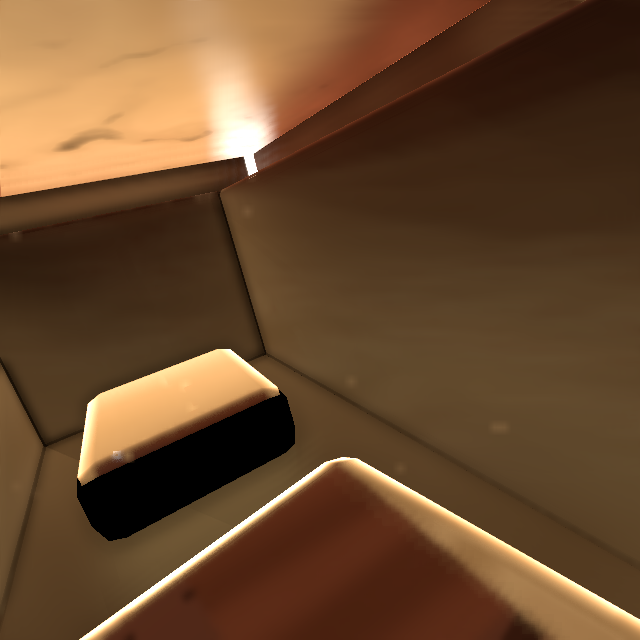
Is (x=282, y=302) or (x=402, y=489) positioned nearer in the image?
(x=402, y=489)

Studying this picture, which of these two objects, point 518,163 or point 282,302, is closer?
point 518,163

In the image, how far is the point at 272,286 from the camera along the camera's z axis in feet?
0.579

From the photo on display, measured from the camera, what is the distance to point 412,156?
8.2 centimetres

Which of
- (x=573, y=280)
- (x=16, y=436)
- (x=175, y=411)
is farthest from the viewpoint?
(x=16, y=436)

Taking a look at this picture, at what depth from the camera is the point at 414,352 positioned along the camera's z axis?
10.4 centimetres

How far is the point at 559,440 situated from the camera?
0.075 metres

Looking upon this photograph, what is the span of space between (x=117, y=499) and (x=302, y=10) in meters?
0.115

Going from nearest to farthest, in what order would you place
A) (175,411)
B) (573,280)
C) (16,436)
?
(573,280) < (175,411) < (16,436)

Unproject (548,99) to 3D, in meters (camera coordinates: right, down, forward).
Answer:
(0.034, -0.032, 0.057)

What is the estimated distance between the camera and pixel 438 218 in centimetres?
8.2

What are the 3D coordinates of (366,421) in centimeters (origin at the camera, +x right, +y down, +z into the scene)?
(1.6, 3.5, 13.3)

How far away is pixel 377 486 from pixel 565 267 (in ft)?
0.162

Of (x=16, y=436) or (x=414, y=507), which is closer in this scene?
(x=414, y=507)

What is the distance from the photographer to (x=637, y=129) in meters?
0.049

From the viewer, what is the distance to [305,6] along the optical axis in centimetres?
6.4

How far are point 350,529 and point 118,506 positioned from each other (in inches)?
2.74

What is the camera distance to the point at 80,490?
9.8 cm

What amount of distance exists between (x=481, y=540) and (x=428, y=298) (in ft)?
0.171

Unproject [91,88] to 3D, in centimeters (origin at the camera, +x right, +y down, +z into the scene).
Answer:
(-4.5, -4.5, 7.5)

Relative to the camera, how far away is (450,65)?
0.309 feet

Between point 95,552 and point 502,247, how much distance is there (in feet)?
0.411
